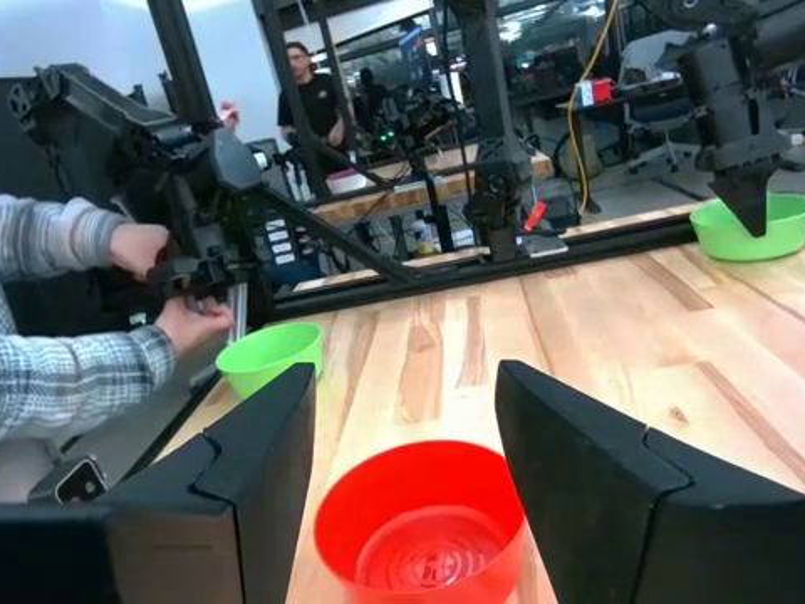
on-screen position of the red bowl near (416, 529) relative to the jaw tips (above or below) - Below.
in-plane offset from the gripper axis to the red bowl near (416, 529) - Right by 2.1 cm; down by 20.1 cm.
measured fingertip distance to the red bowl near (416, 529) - 27.0 cm.
